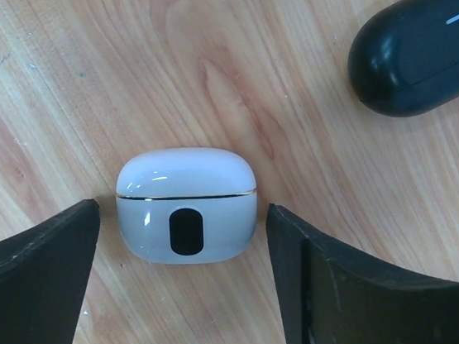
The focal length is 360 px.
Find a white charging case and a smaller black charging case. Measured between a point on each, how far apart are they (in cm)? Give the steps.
White charging case: at (184, 187), depth ≈ 12.5 cm
Smaller black charging case: at (450, 38), depth ≈ 11.3 cm
Offset across the image ≈ 9.9 cm
Depth offset = 12.5 − 11.3 = 1.2 cm
Distance = √(offset across the image² + depth offset²) = √(9.9² + 1.2²) = 10.0 cm
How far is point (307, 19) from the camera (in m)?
0.135
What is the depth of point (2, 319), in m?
0.078
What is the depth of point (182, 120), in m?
0.144
